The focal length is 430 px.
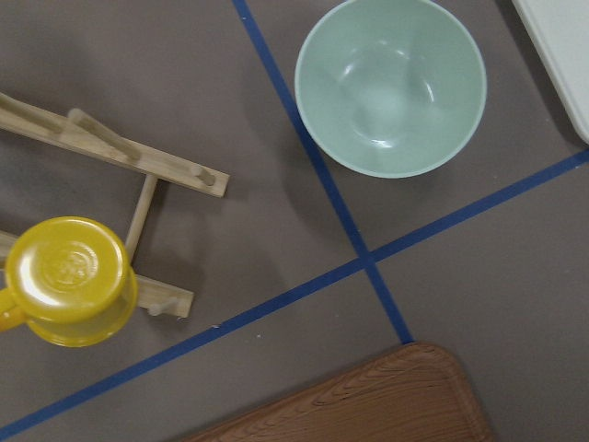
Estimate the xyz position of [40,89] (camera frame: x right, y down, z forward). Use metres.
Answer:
(-0.218, -0.115, 0.367)

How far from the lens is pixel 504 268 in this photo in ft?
1.144

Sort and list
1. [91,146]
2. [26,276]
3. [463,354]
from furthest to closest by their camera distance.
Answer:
[463,354] → [91,146] → [26,276]

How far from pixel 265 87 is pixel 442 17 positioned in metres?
0.145

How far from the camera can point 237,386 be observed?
350 millimetres

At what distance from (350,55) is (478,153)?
0.433ft

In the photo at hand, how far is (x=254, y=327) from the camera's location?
1.155 feet

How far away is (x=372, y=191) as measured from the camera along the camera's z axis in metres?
0.354

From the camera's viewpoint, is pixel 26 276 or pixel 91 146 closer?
pixel 26 276

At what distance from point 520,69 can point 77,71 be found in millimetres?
374

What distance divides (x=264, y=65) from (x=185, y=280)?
0.192 m

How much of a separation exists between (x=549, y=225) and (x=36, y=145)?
0.435 meters

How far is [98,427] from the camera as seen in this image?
351 millimetres

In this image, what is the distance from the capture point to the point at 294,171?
0.357m

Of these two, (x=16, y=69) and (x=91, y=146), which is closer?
(x=91, y=146)

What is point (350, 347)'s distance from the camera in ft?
1.144

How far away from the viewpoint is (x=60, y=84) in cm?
36.6

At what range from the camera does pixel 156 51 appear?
36.5 cm

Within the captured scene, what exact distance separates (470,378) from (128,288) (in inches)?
10.73

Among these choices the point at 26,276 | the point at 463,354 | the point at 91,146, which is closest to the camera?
the point at 26,276

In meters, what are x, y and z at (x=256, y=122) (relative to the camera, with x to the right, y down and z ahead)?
(-0.032, -0.085, 0.360)

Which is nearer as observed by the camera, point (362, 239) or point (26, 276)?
point (26, 276)

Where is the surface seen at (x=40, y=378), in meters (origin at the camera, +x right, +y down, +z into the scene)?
(-0.211, 0.130, 0.355)
